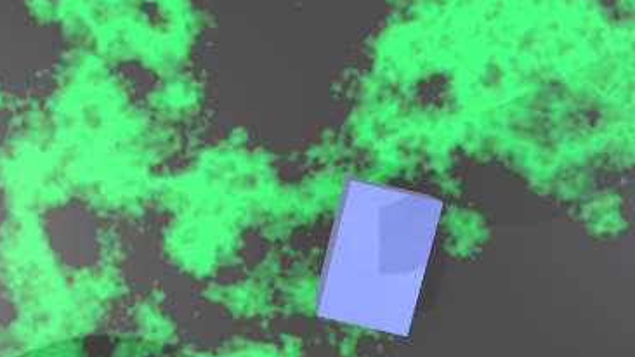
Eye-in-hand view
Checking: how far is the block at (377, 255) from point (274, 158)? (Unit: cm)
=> 4.1 centimetres.
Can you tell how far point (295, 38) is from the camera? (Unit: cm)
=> 22.0 centimetres.
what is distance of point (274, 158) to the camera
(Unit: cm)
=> 22.3 centimetres.
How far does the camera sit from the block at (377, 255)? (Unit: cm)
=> 20.8 centimetres.
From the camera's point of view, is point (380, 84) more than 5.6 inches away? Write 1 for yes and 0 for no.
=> 1
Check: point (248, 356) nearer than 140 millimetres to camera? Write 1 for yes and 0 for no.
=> 0
